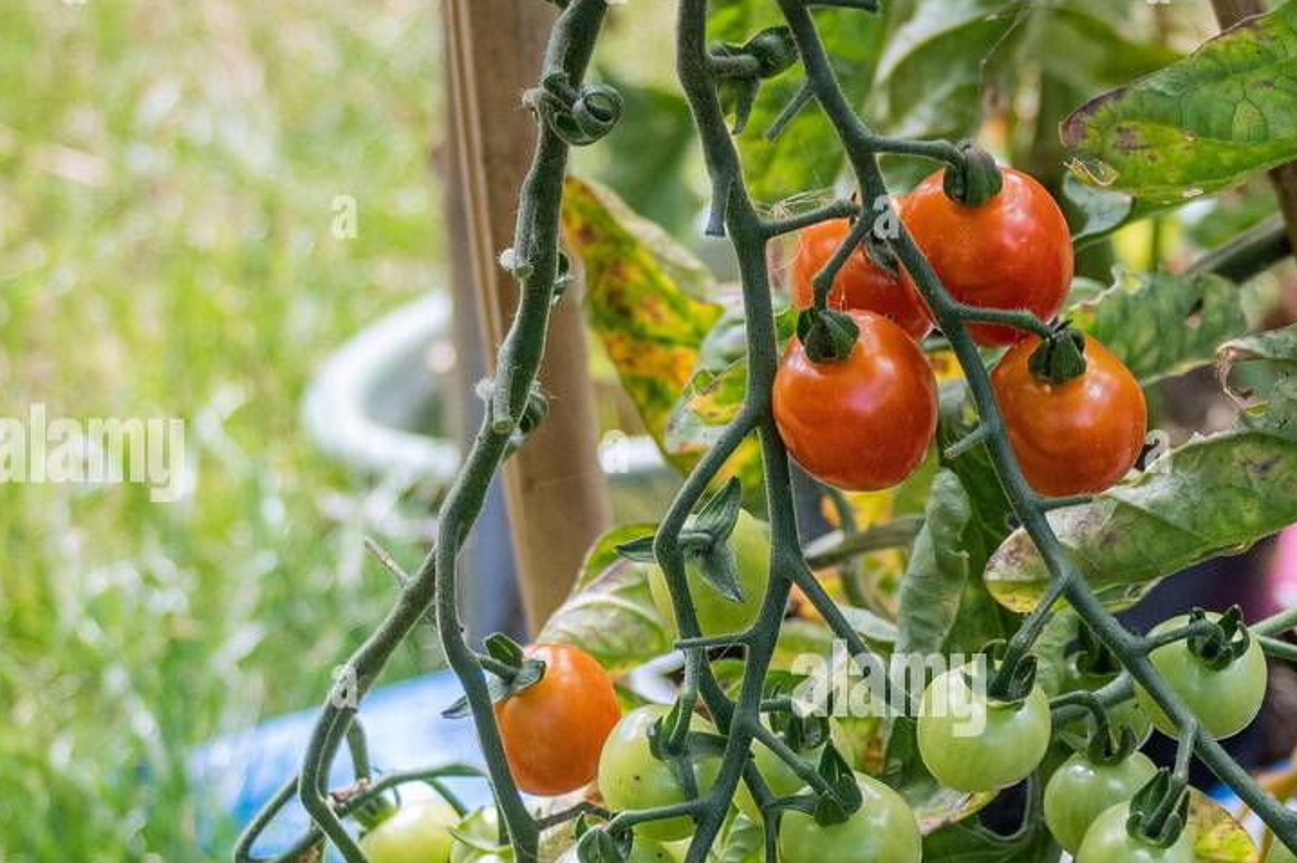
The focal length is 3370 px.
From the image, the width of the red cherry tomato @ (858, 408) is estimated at three centimetres.
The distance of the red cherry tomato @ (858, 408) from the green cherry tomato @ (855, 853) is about seven centimetres.
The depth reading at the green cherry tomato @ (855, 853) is fifty-six centimetres.
